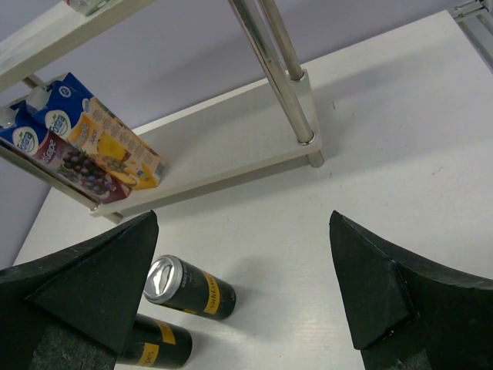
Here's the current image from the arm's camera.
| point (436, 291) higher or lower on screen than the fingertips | Lower |
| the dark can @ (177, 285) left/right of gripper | Left |
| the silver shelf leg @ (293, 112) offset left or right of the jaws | Right 6.0 centimeters |
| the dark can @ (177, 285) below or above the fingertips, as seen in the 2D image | Below |
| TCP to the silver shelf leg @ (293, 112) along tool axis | 26.5 centimeters |
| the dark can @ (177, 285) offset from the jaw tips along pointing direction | 4.7 centimeters |
